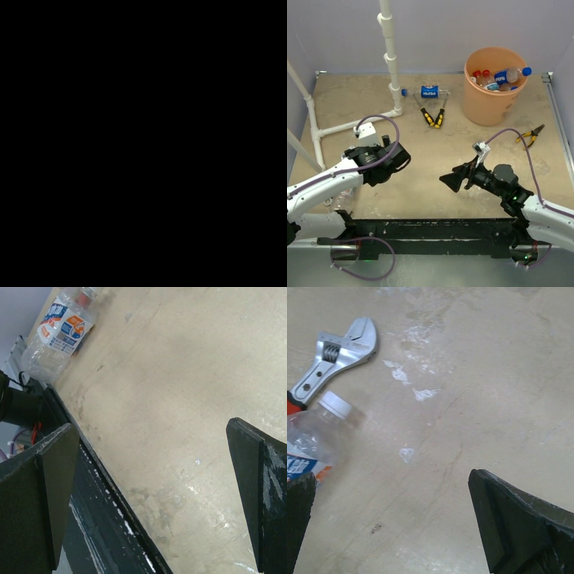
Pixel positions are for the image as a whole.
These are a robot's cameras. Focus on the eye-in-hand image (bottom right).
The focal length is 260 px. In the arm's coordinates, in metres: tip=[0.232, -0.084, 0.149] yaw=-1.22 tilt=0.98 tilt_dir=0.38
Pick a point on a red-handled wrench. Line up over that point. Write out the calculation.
Red-handled wrench: pixel (311, 379)
Spot straight below the gripper: (408, 471)
Offset right in the picture ≈ -0.109 m
Offset up in the picture ≈ 0.101 m
Picture right, in the arm's axes = (cos(yaw), sin(yaw)) = (cos(-1.22), sin(-1.22)) = (0.344, -0.939)
Picture up, in the arm's axes = (-sin(yaw), cos(yaw)) = (0.939, 0.344)
Move = offset right × picture right + offset up × picture up = -0.109 × (0.344, -0.939) + 0.101 × (0.939, 0.344) = (0.057, 0.137) m
Goal = tip + move = (0.232, -0.084) + (0.057, 0.137) = (0.289, 0.053) m
Length of the move = √(0.057² + 0.137²) = 0.148 m
Already lined up (within 0.02 m)? 0.148 ≥ 0.02, so no
